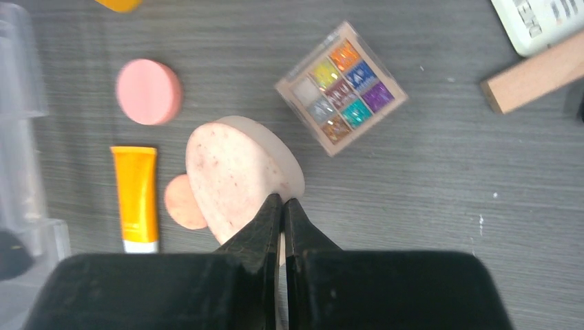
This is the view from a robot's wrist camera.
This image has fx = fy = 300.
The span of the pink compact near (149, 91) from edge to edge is 0.059 m.
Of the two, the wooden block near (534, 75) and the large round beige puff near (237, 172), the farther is the wooden block.
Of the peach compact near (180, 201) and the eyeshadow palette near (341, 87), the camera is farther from the peach compact.
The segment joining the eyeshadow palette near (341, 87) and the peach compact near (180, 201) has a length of 0.175 m.
